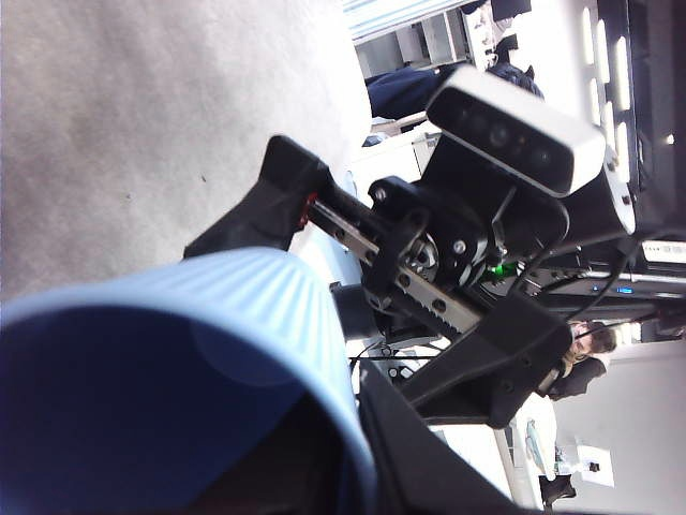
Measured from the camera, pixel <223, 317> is 3.1 inches away.
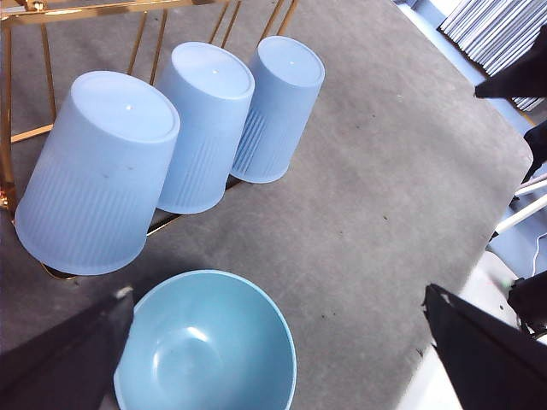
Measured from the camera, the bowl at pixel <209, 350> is 11.7 inches away.
